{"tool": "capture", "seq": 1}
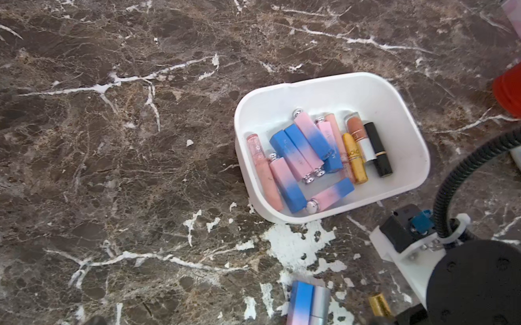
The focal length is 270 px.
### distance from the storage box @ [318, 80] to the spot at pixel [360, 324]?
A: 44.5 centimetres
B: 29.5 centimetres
B

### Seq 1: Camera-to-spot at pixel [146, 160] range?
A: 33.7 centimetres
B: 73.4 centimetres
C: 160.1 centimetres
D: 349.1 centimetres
A

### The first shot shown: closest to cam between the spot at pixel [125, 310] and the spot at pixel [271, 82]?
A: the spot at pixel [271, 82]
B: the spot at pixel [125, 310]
B

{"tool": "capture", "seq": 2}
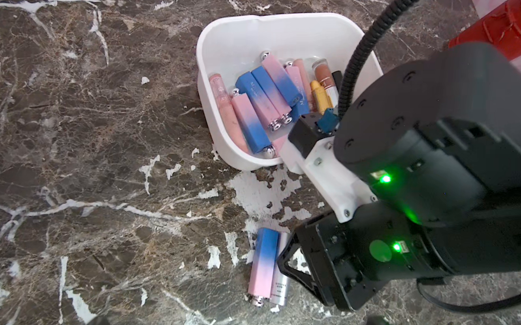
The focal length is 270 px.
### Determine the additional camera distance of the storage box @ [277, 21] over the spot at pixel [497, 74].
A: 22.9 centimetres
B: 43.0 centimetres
A

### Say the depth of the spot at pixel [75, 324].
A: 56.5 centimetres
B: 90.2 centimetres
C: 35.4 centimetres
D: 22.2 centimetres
D

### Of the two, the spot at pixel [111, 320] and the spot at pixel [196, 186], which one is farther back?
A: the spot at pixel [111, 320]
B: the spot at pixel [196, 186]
B

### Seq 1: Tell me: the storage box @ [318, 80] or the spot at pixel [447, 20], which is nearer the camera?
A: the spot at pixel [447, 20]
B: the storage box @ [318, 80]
B

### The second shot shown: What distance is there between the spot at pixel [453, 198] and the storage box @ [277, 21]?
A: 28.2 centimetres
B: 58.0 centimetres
A

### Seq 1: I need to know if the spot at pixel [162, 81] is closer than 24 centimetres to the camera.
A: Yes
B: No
B

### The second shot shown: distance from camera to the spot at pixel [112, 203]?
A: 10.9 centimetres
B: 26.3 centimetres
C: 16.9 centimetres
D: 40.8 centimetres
B

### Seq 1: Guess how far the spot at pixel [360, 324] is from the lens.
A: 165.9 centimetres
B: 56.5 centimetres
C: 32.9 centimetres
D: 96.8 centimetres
C

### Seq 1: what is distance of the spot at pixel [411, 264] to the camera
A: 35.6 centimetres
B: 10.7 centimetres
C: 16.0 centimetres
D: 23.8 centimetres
D

